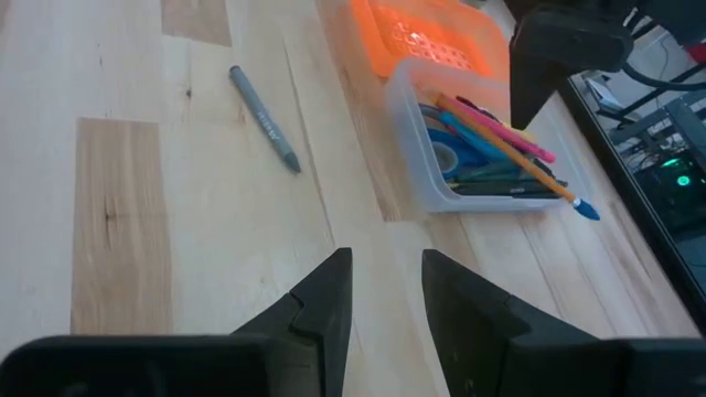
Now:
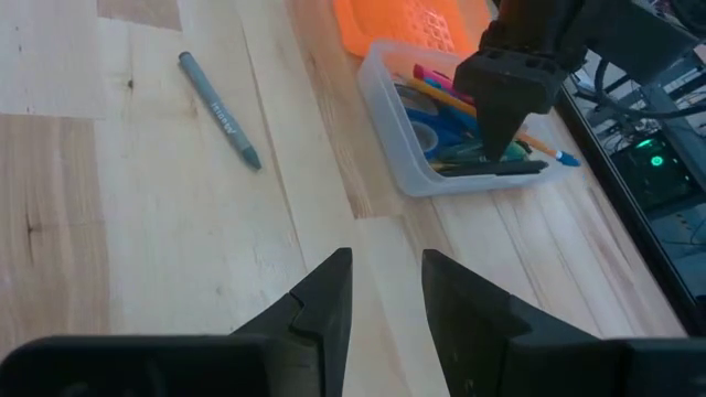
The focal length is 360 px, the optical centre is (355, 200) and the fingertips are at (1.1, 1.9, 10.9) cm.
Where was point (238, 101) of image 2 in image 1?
[280, 109]
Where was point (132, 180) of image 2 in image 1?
[190, 178]
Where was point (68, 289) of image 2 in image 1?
[138, 272]
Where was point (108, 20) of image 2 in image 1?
[171, 37]
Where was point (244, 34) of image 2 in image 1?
[285, 51]
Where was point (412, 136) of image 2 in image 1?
[431, 155]
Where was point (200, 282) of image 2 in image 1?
[246, 274]
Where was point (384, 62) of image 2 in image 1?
[410, 81]
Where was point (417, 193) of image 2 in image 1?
[434, 209]
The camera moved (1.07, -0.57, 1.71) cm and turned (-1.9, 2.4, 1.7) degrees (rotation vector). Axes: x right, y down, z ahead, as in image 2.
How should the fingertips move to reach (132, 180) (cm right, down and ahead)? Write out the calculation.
In image 1: (190, 178)
Lens distortion: small
Without the rotation = (190, 178) rotated by (1.9, -2.4, -1.7) degrees = (170, 171)
Shift in x = 170 - 132 = 38 px
Pixels from centre = 170 - 355 = -185 px
Depth = (focal length * move right - pixels from centre * move ahead) / shift = (360 * 1.07 - (-185) * 1.71) / 38 = (385.2 - (-316.35)) / 38 = 701.55 / 38 = 18.5 cm
Right of the camera = (x - centre x) * depth / focal length = (132 - 355) * 18.5 / 360 = -11.5 cm
Down from the camera = (y - centre y) * depth / focal length = (180 - 200) * 18.5 / 360 = -1.0 cm
From the fingertips = (right, down, depth) - fingertips = (-11.5, -1.0, 18.5) - (1.1, 1.9, 10.9) = (-12.6, -2.9, 7.6) cm
Between the fingers? no
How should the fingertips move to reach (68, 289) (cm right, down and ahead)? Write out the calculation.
In image 1: (138, 272)
Lens distortion: small
Without the rotation = (138, 272) rotated by (1.9, -2.4, -1.7) degrees = (121, 268)
Shift in x = 121 - 68 = 53 px
Pixels from centre = 121 - 355 = -234 px
Depth = (focal length * move right - pixels from centre * move ahead) / shift = (360 * 1.07 - (-234) * 1.71) / 53 = (385.2 - (-400.14)) / 53 = 785.34 / 53 = 14.8 cm
Right of the camera = (x - centre x) * depth / focal length = (68 - 355) * 14.8 / 360 = -11.8 cm
Down from the camera = (y - centre y) * depth / focal length = (289 - 200) * 14.8 / 360 = 3.7 cm
From the fingertips = (right, down, depth) - fingertips = (-11.8, 3.7, 14.8) - (1.1, 1.9, 10.9) = (-12.9, 1.8, 3.9) cm
Between the fingers? no
